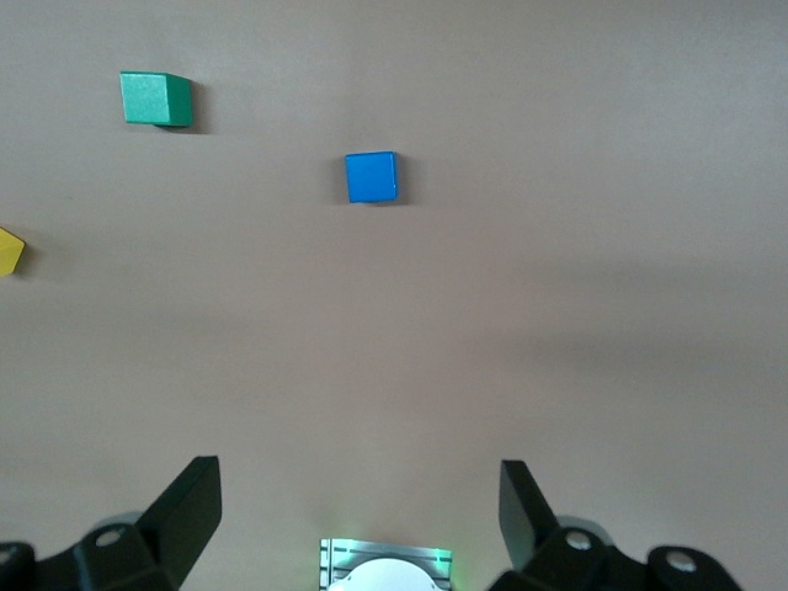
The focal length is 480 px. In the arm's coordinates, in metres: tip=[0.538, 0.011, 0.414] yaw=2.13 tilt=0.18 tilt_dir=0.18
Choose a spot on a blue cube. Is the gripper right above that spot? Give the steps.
Blue cube: at (373, 169)
Going straight down, the gripper lands at: (407, 249)
Error right in the picture: about -0.033 m
Error up in the picture: about 0.094 m
Picture right, in the arm's axes = (cos(yaw), sin(yaw)) = (cos(2.13), sin(2.13)) = (-0.531, 0.848)
Picture up, in the arm's axes = (-sin(yaw), cos(yaw)) = (-0.848, -0.531)
Move = error right * picture right + error up * picture up = -0.033 * (-0.531, 0.848) + 0.094 * (-0.848, -0.531) = (-0.062, -0.078) m
New position = tip + move = (0.538, 0.011) + (-0.062, -0.078) = (0.476, -0.067) m
Length of the move = sqrt((-0.062)^2 + (-0.078)^2) = 0.100 m
Lined up (within 0.02 m)? 0.100 >= 0.02, so no
